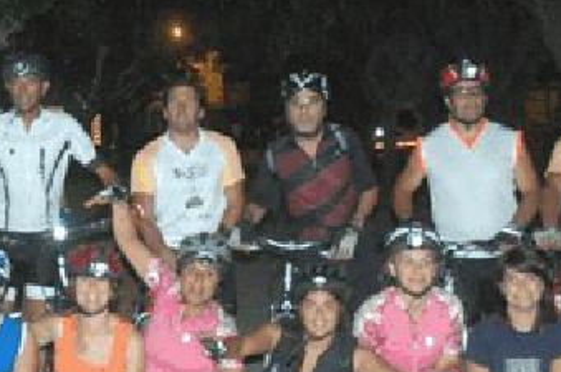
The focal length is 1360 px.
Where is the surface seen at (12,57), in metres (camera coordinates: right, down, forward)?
(-1.57, -0.76, 7.88)

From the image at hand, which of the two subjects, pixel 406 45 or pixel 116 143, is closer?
pixel 406 45

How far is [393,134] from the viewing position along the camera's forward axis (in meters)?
20.4

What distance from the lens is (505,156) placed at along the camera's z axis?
24.6 ft

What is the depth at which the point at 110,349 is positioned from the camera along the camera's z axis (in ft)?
21.8

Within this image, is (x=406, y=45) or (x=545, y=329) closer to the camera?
(x=545, y=329)

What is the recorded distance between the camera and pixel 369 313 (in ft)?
22.5

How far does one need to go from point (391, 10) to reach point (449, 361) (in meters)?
27.5

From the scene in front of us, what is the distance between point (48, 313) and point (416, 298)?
2260 mm

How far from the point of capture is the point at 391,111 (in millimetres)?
49131

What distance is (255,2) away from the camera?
949 inches

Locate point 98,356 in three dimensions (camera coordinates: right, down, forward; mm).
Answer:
(-900, 845, 6653)

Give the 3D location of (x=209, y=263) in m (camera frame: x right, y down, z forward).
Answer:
(-0.35, 0.39, 6.75)

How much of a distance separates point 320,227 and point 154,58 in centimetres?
3494

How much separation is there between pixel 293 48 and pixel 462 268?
22003 mm

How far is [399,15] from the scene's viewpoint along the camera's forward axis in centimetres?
3549

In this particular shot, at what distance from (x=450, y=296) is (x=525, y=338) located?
0.44 metres

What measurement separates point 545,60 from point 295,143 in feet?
121

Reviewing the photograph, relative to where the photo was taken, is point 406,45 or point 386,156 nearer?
point 386,156

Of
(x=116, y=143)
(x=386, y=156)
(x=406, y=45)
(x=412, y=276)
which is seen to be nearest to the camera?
(x=412, y=276)

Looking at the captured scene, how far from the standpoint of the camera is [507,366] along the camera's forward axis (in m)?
6.67

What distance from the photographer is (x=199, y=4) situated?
118 ft

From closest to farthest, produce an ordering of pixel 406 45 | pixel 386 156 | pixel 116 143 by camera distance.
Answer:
pixel 386 156, pixel 406 45, pixel 116 143
